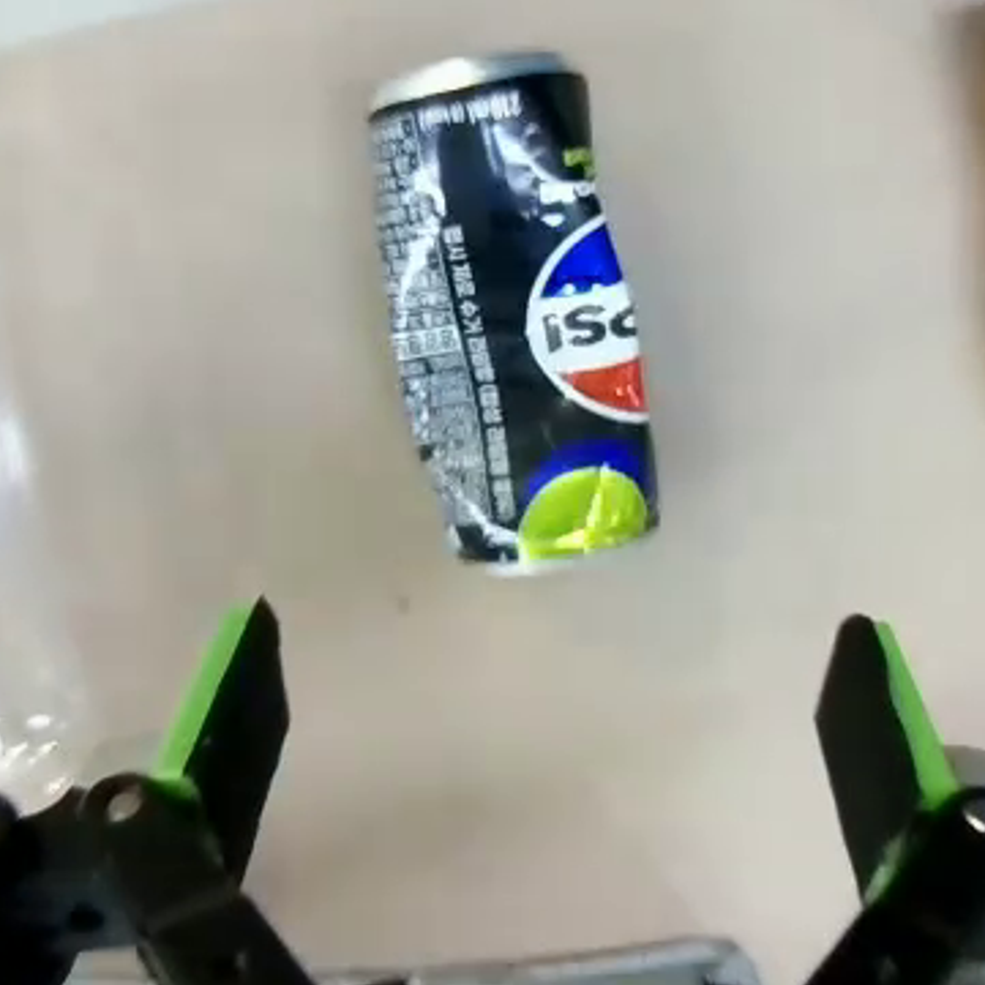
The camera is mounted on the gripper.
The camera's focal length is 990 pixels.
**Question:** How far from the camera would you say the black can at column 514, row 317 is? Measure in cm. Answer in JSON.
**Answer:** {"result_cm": 21.6}

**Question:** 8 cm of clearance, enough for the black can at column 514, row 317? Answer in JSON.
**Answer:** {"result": true}

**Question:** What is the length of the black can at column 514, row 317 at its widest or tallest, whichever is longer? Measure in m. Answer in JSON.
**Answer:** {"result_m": 0.113}

